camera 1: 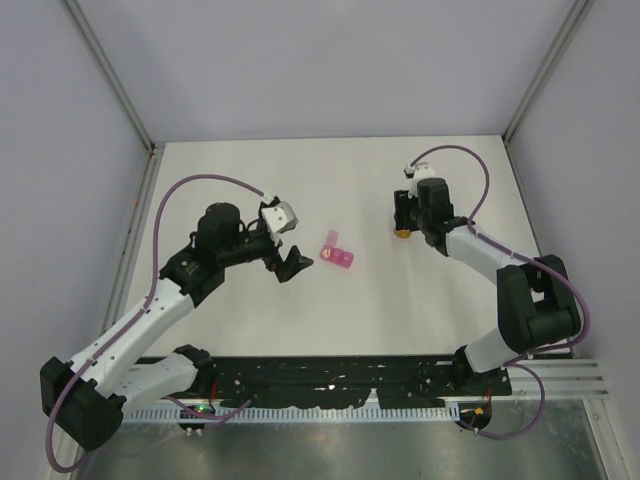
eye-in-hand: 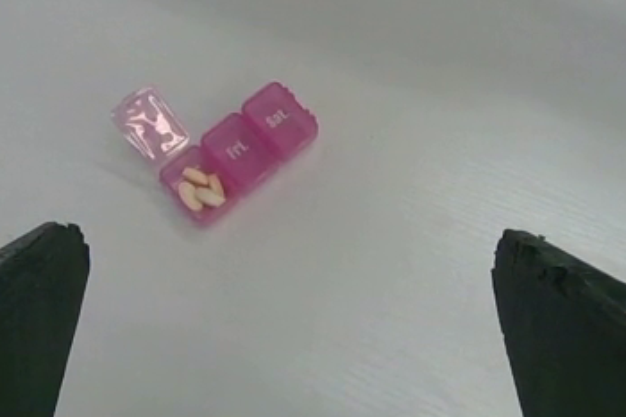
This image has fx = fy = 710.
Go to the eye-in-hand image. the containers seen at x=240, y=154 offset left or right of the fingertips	Left by 1 inch.
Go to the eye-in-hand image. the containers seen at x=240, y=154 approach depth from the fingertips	6 inches.
